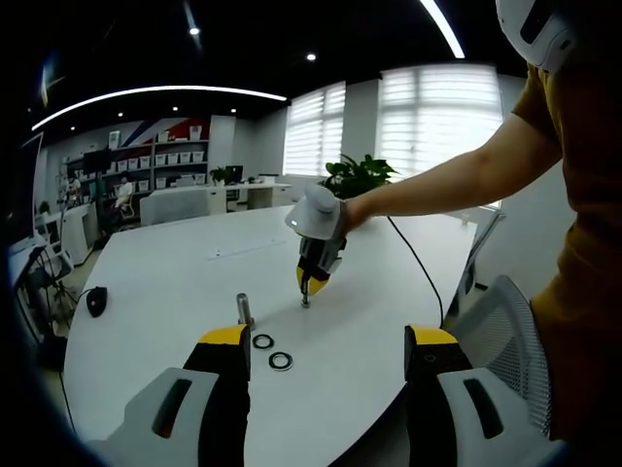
### delta depth point (494, 236) vs point (259, 301)? [metres] Number only.
1.14

### is point (473, 189) more distant from the lens than point (155, 248)
Answer yes or no.
No

### Can you estimate how far point (228, 138) is from point (480, 220)? [metres] Number only.
5.32

### Does the camera see point (480, 220) from a shorter distance than point (192, 159)? Answer yes or no.
Yes

### How far into the scene is point (228, 138), counting from the camera? [metres] Number only.
4.36

